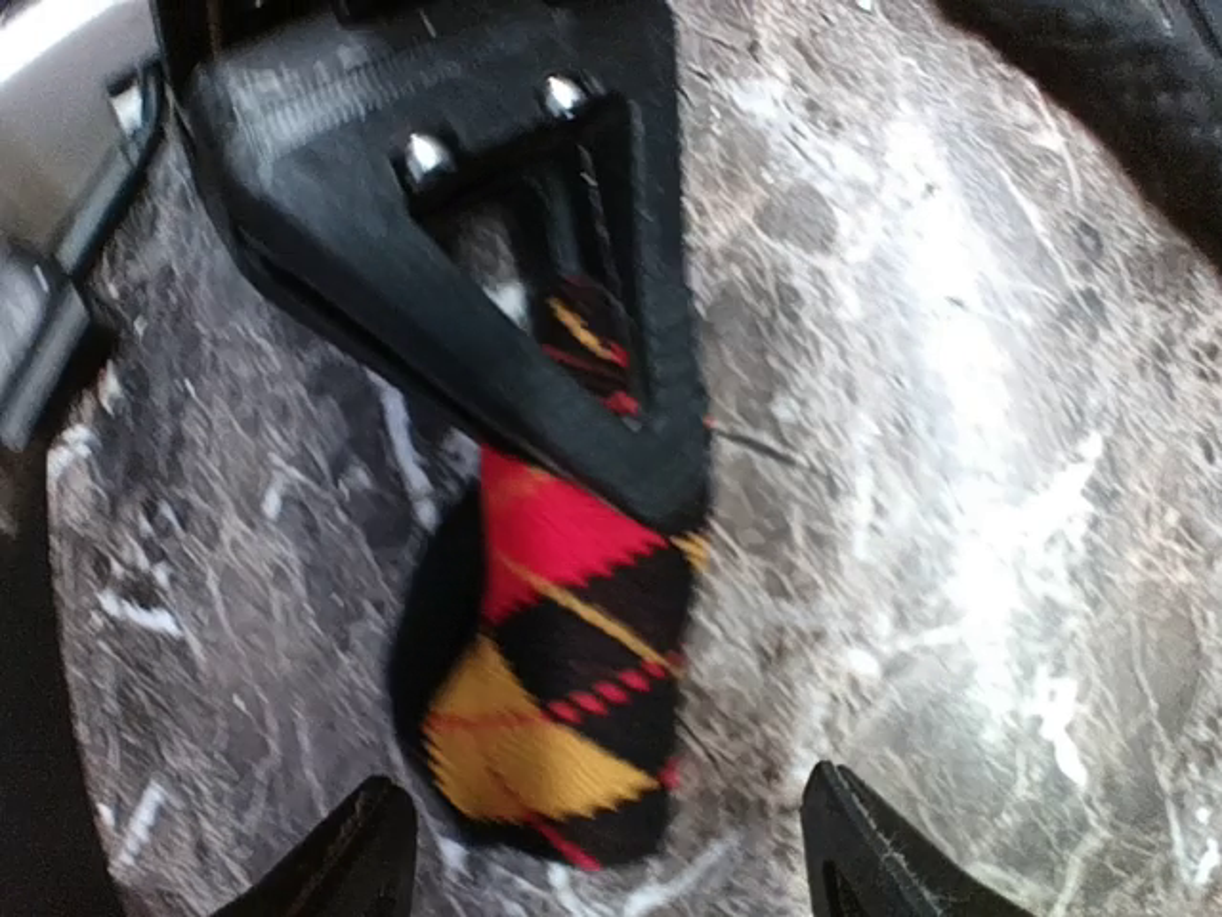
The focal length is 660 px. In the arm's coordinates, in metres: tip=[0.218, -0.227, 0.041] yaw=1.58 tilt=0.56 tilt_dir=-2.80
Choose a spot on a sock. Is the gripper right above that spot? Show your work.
Sock: at (537, 669)
Going straight down, the gripper lands at: (610, 809)
Gap right in the picture ≈ -0.010 m
Gap up in the picture ≈ 0.024 m
Picture right, in the arm's axes = (cos(yaw), sin(yaw)) = (cos(1.58), sin(1.58)) = (-0.009, 1.000)
Picture up, in the arm's axes = (-sin(yaw), cos(yaw)) = (-1.000, -0.009)
Move = gap right × picture right + gap up × picture up = -0.010 × (-0.009, 1.000) + 0.024 × (-1.000, -0.009) = (-0.024, -0.010) m
Goal = tip + move = (0.218, -0.227) + (-0.024, -0.010) = (0.194, -0.237) m
Distance to move = √((-0.024)² + (-0.010)²) = 0.026 m
Lined up (within 0.02 m)? 0.026 ≥ 0.02, so no
